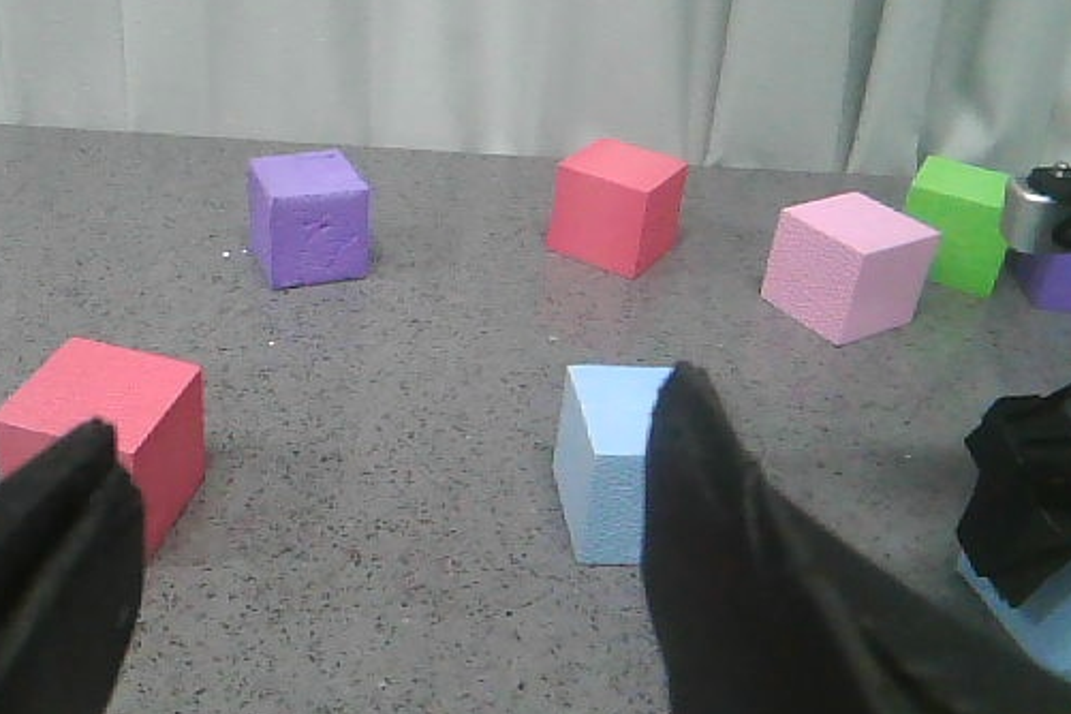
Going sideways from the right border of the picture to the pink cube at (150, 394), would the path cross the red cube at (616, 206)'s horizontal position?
yes
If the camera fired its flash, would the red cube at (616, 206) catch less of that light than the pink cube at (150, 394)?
yes
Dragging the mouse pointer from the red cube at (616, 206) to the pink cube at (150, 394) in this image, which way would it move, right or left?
left
